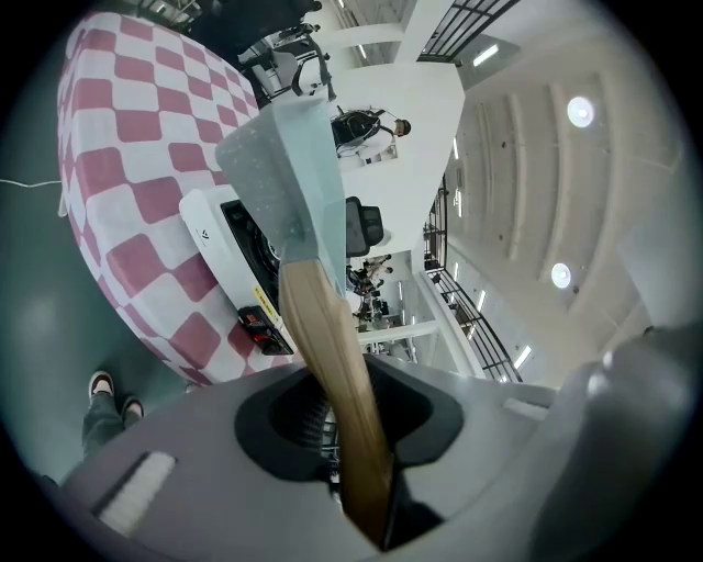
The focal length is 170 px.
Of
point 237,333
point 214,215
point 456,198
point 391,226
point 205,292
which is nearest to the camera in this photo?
point 214,215

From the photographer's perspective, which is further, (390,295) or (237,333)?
(390,295)

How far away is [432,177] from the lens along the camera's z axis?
2858mm

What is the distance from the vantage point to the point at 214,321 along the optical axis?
8.97 inches

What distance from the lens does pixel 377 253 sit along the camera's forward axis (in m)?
3.91

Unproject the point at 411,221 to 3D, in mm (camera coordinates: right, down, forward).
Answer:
(1437, -1290, 3427)

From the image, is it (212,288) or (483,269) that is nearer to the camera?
(212,288)

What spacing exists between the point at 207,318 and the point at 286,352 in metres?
0.16

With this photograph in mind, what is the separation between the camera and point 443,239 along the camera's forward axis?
5.58 m

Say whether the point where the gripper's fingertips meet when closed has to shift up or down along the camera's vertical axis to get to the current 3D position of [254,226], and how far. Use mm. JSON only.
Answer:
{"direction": "up", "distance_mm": 143}

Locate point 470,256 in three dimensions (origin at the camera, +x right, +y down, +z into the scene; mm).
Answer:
(5381, -998, 6186)

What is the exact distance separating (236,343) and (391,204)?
3.56 m

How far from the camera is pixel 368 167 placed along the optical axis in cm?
274.3

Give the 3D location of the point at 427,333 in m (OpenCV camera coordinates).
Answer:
(2.146, 1.424, 4.010)

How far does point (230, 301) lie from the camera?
26.4 centimetres

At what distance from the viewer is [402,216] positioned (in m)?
3.37

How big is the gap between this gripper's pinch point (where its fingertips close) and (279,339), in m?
0.23

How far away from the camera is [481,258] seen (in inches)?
228.39

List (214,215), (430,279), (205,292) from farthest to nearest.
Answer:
(430,279) → (205,292) → (214,215)

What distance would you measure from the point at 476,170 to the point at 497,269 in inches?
162.14

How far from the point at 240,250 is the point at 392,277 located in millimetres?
7221

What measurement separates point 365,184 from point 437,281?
187.98 inches

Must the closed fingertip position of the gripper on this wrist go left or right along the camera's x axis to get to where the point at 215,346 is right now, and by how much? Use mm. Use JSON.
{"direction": "left", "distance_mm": 222}

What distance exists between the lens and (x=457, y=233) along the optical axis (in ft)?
24.84

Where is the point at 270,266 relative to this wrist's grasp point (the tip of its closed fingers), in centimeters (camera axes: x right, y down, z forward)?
(-14.7, -7.7, 17.9)

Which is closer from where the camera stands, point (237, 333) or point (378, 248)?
point (237, 333)

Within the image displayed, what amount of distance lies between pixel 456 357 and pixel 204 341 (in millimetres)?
4281
